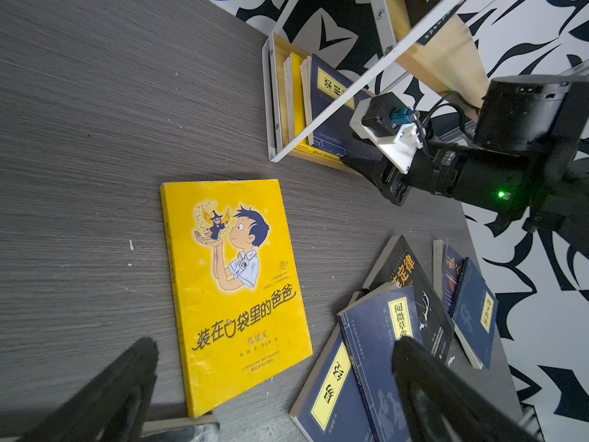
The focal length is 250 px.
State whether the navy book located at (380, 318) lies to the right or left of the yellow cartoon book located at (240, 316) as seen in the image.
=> right
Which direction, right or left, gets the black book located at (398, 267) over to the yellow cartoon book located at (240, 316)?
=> left
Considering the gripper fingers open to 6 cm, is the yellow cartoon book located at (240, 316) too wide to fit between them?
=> yes
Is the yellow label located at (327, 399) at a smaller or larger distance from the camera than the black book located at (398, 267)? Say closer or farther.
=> closer
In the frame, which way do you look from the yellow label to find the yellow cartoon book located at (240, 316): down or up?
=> up
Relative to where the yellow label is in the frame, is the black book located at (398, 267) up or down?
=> up
